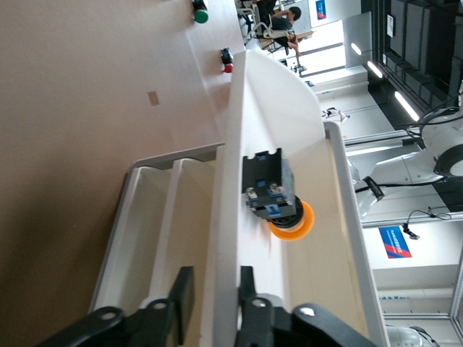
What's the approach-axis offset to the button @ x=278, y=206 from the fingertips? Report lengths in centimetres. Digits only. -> 4.7
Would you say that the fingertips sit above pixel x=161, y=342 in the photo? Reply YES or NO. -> YES
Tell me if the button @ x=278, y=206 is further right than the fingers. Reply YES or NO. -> YES
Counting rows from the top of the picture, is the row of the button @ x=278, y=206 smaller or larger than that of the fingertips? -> smaller
